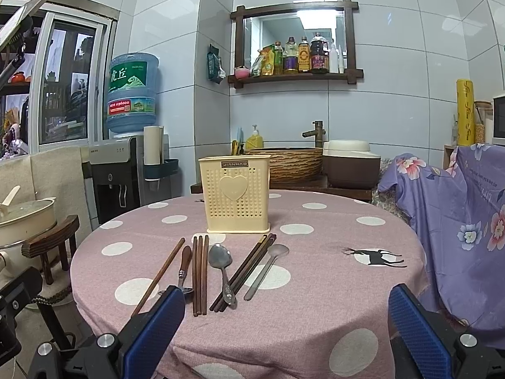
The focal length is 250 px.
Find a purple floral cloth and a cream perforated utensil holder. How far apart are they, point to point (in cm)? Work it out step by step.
Purple floral cloth: at (492, 261), depth ≈ 61.1 cm
Cream perforated utensil holder: at (236, 183), depth ≈ 48.3 cm
Offset in the image plane ≈ 79.5 cm
Depth offset = 61.1 - 48.3 = 12.8 cm
Straight-line distance = sqrt(offset in the image plane^2 + depth offset^2) = sqrt(79.5^2 + 12.8^2) = 80.5 cm
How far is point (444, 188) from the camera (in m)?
0.854
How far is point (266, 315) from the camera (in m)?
0.268
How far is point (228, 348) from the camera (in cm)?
21.7
